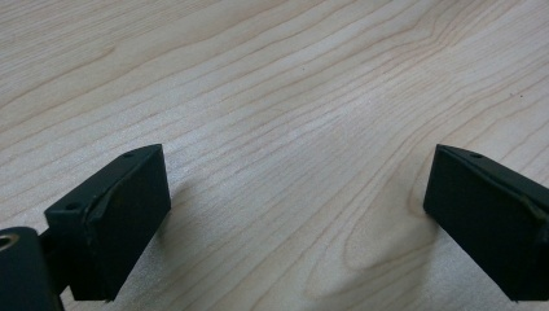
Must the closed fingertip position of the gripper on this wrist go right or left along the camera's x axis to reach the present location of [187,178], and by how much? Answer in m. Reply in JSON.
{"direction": "left", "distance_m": 0.036}

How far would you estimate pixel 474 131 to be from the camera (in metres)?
0.091

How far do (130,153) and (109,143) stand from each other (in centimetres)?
2.9

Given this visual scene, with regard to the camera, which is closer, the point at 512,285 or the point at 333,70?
the point at 512,285

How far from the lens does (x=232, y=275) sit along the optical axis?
0.072 m

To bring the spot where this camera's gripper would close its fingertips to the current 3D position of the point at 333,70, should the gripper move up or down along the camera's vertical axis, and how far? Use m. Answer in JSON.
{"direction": "up", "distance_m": 0.033}

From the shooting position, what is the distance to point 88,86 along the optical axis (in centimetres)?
9.8

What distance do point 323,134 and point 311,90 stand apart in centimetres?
1.8

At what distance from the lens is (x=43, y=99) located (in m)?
0.095

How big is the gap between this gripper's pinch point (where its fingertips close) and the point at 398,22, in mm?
69

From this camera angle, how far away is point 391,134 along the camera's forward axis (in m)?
0.090

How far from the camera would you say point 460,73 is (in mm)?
102

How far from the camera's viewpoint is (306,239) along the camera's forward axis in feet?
0.249

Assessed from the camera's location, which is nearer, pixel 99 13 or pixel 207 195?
pixel 207 195

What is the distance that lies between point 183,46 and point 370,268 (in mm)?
99

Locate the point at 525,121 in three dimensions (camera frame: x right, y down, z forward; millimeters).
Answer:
(84, -12, 93)

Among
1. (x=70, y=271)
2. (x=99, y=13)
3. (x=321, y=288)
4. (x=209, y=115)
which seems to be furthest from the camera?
(x=99, y=13)

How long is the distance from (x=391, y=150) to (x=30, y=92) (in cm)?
12.3

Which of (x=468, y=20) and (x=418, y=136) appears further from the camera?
(x=468, y=20)

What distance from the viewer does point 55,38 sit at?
0.108 metres

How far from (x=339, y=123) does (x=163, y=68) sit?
6.6cm

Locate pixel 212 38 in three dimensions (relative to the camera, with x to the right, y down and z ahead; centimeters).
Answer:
(-2.4, -4.5, 10.8)

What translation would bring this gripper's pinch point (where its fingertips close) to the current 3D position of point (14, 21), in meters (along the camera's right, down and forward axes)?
(-0.113, -0.056, 0.000)

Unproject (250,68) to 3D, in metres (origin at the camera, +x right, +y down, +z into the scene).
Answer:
(-0.009, -0.032, 0.102)

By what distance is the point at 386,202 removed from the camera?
81mm

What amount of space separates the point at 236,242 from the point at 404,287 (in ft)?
0.147

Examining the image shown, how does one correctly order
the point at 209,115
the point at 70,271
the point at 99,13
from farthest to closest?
the point at 99,13 → the point at 209,115 → the point at 70,271
